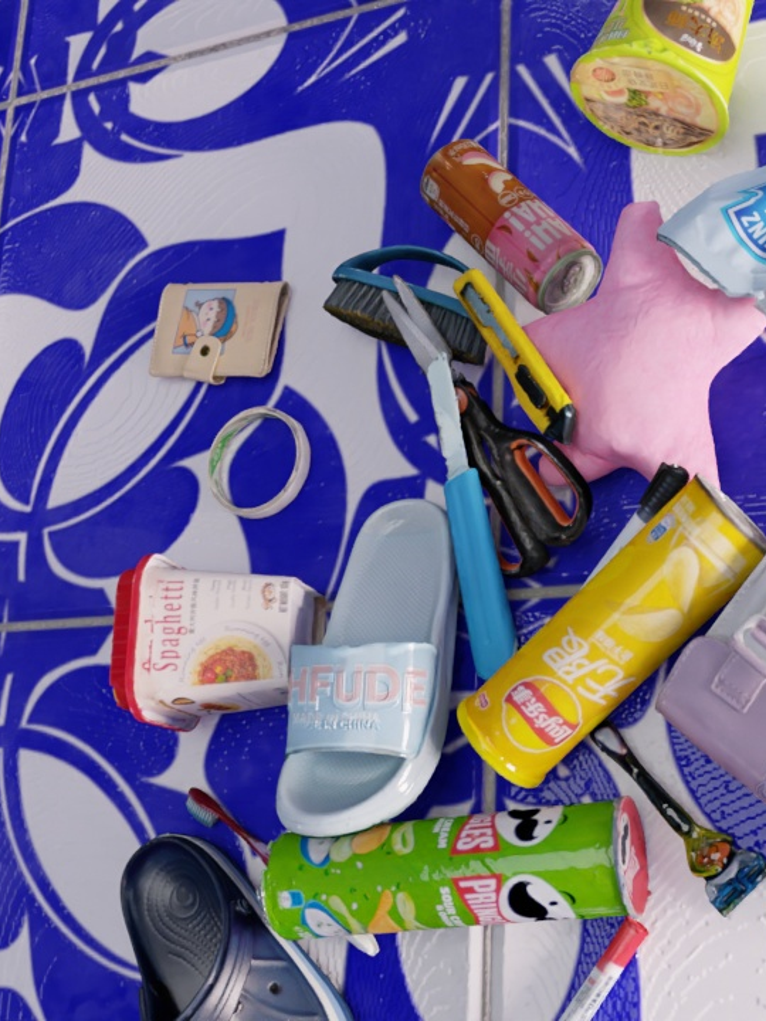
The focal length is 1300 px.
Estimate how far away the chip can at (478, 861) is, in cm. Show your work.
Opposite edges: (259, 886), (645, 859)
Physical size across the view ≈ 23.9 cm
Size in pixels = sqrt((645 - 259)^2 + (886 - 859)^2) = 387 px
Distance from the camera = focal length * physical size / size in pixels = 1300 * 23.9 / 387 = 80.3 cm
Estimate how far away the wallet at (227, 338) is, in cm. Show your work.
Opposite edges: (154, 333), (281, 333)
Physical size across the view ≈ 10.0 cm
Size in pixels = 281 - 154 = 127 px
Distance from the camera = focal length * physical size / size in pixels = 1300 * 10.0 / 127 = 102.4 cm
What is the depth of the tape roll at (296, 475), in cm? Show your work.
Opposite edges: (259, 406), (258, 519)
Physical size across the view ≈ 8.6 cm
Size in pixels = sqrt((259 - 258)^2 + (519 - 406)^2) = 113 px
Distance from the camera = focal length * physical size / size in pixels = 1300 * 8.6 / 113 = 98.9 cm
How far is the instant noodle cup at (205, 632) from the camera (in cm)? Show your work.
Opposite edges: (113, 634), (323, 634)
Physical size across the view ≈ 14.7 cm
Size in pixels = 323 - 113 = 210 px
Distance from the camera = focal length * physical size / size in pixels = 1300 * 14.7 / 210 = 91.0 cm
